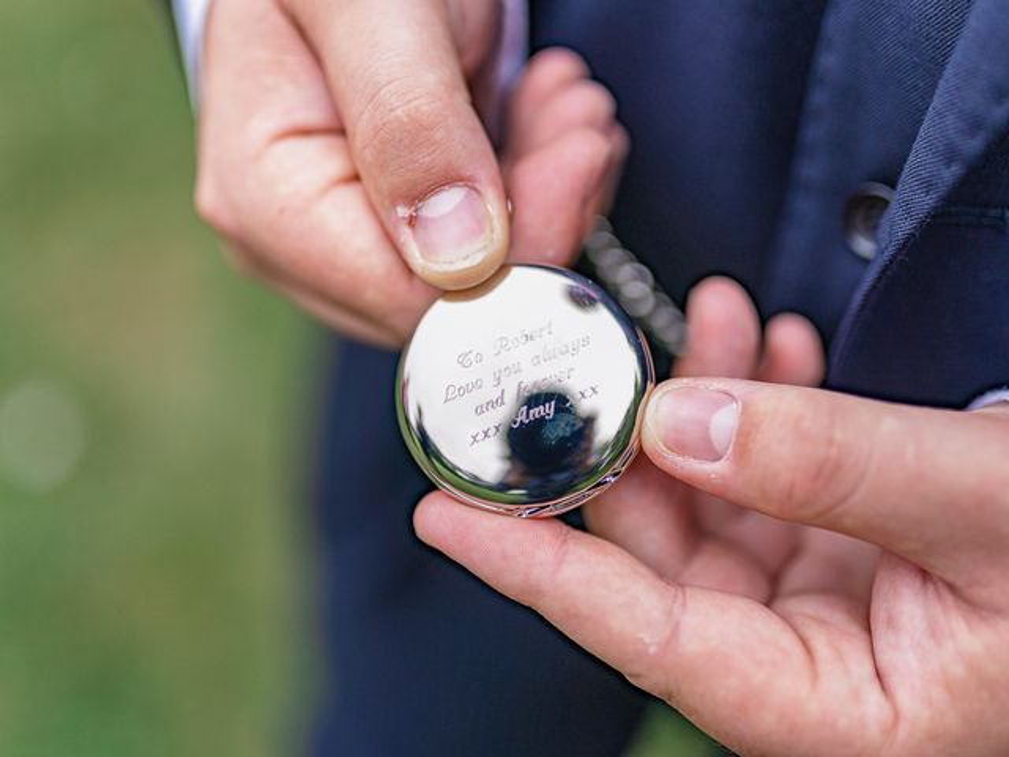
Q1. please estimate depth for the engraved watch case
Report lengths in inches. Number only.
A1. 13.9

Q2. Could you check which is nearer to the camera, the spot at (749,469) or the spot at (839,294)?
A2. spot at (749,469)

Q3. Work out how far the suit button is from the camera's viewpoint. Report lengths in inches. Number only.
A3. 14.4

